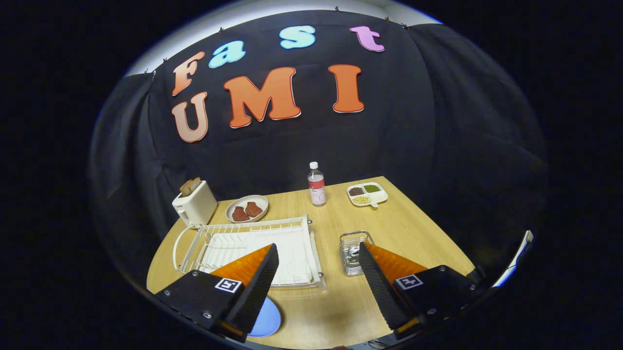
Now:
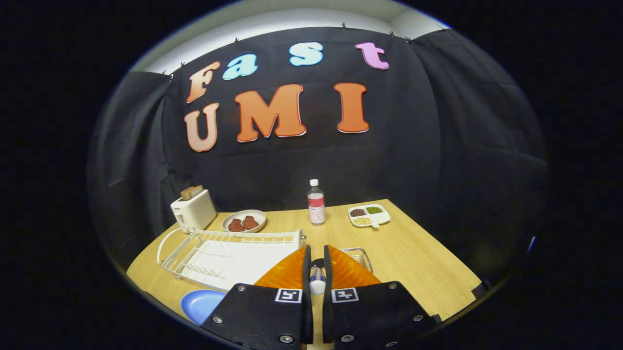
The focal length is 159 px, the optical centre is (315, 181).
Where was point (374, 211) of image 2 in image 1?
[371, 189]
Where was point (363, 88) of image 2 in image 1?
[358, 70]
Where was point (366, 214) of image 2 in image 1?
[365, 193]
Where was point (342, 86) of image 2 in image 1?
[337, 67]
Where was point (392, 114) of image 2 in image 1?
[387, 95]
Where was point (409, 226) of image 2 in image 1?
[405, 205]
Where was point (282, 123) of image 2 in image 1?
[275, 106]
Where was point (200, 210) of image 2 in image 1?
[202, 203]
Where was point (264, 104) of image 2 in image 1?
[255, 88]
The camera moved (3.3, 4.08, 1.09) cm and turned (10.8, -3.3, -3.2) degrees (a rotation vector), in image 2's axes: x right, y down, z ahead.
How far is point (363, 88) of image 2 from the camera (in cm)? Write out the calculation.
Same point in image 1: (358, 70)
Lens distortion: too large to triangulate
Depth ≈ 63.5 cm
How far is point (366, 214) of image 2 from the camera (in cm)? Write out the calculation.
Same point in image 1: (365, 193)
Lens distortion: too large to triangulate
Depth ≈ 57.1 cm
